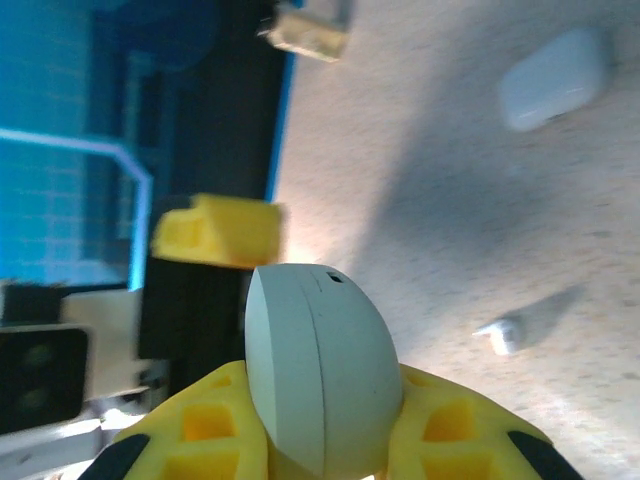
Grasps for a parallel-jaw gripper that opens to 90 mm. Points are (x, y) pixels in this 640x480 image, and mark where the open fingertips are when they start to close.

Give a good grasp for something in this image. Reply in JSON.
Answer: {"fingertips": [[547, 40], [567, 134]]}

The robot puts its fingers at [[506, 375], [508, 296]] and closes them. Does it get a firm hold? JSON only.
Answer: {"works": true}

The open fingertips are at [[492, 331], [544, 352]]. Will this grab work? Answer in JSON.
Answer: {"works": false, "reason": "finger_hits_object"}

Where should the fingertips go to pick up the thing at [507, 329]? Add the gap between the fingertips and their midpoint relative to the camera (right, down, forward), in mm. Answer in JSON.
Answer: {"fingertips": [[505, 364], [509, 306]], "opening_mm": 39, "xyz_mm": [123, 61, 258]}

